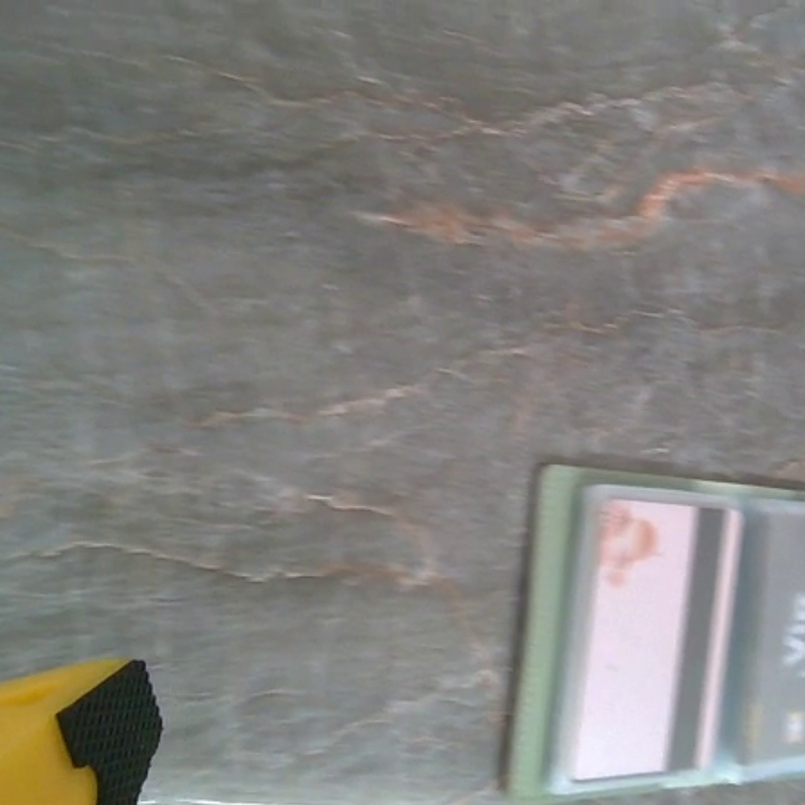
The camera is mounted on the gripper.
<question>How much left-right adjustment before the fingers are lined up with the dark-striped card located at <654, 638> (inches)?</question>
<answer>1.9 in to the right to line up with the dark-striped card located at <654, 638>.</answer>
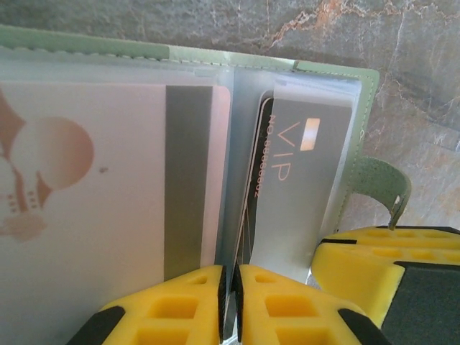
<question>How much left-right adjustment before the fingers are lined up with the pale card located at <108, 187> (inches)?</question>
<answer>1.0 in to the left to line up with the pale card located at <108, 187>.</answer>
